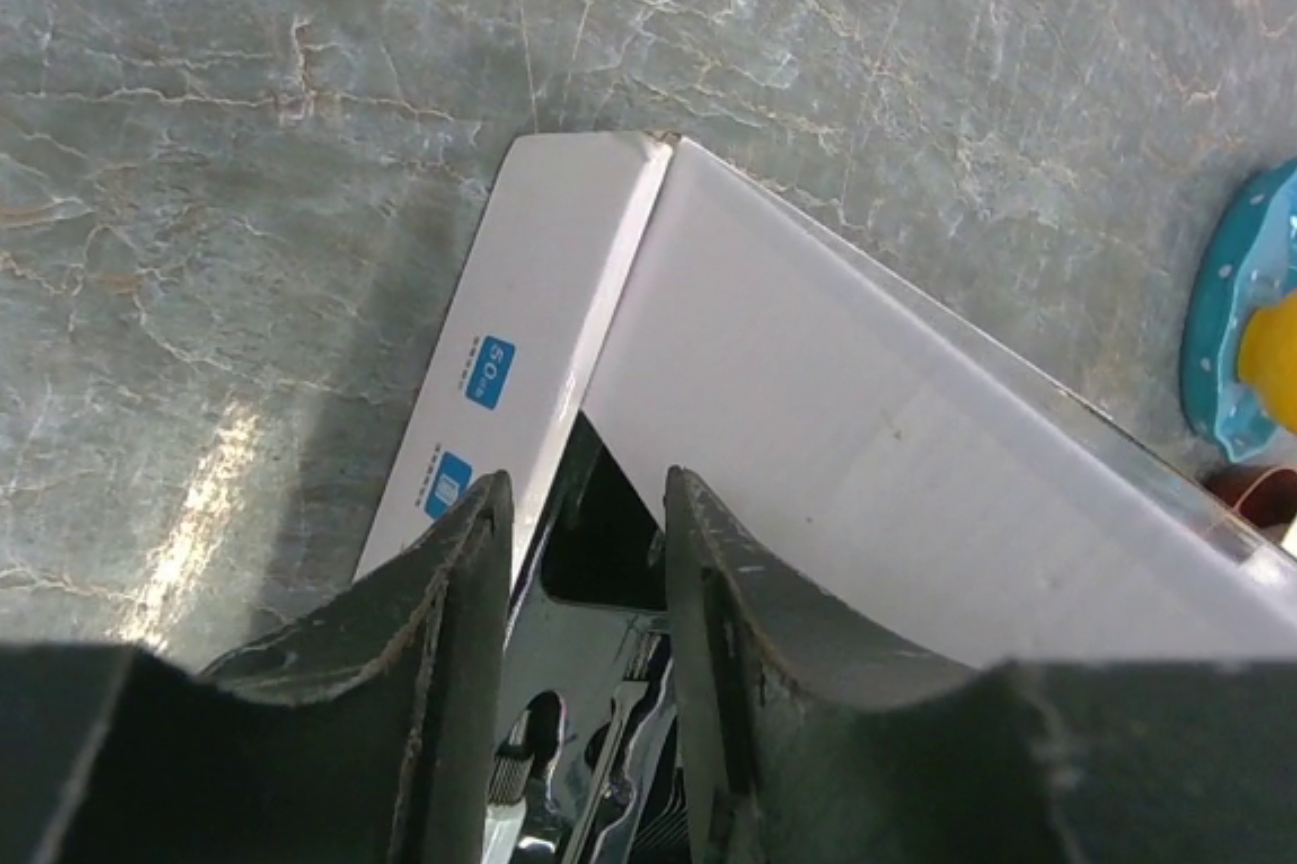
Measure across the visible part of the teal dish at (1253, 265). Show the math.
Physical span: about 16.8 cm
Edges: (1218, 447), (1270, 170)
Span in pixels = sqrt((1270 - 1218)^2 + (447 - 170)^2) = 282 px
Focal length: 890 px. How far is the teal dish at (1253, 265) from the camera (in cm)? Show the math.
Distance = focal length * physical span / span in pixels = 890 * 16.8 / 282 = 53.0 cm
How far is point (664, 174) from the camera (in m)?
0.18
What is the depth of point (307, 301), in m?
0.21
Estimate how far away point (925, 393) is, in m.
0.13
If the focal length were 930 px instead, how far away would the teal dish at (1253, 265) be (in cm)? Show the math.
Distance = focal length * physical span / span in pixels = 930 * 16.8 / 282 = 55.4 cm
